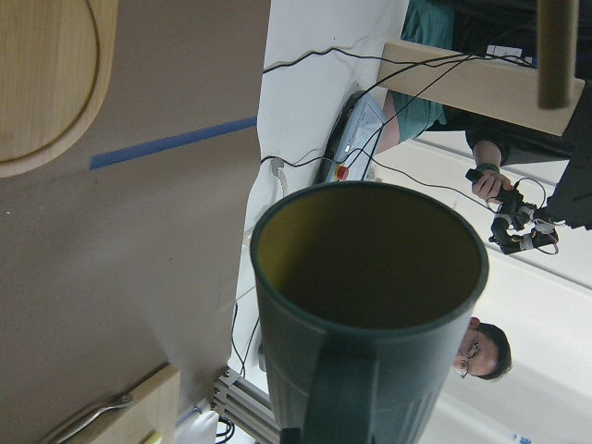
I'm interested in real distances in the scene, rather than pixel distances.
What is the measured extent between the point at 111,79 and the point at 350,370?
0.853 ft

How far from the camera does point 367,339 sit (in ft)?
0.37

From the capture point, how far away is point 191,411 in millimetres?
586

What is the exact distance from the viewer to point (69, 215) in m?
0.30

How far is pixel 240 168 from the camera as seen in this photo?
454mm

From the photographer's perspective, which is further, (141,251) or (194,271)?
(194,271)

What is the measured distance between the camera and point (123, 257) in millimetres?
362

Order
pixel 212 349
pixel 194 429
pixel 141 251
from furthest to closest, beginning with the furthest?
pixel 194 429 → pixel 212 349 → pixel 141 251

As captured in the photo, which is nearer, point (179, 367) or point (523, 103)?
point (179, 367)

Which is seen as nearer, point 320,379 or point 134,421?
point 320,379

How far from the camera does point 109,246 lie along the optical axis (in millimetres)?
344

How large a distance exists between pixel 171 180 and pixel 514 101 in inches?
28.84

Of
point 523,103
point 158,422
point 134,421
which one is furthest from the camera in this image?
point 523,103

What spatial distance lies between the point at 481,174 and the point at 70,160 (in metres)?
1.06

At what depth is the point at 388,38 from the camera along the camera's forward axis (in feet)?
3.06

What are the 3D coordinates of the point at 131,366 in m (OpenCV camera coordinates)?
(-0.165, 0.143, 0.431)

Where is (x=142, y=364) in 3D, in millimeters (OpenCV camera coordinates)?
(-159, 146, 447)

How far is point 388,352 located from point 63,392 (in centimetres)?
35.0

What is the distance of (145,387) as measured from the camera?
0.46m

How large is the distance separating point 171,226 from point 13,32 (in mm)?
207

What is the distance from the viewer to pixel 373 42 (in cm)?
87.3

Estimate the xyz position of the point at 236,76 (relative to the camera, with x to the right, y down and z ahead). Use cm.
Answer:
(-5.5, -13.5, 39.3)

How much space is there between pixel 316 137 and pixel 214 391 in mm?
482
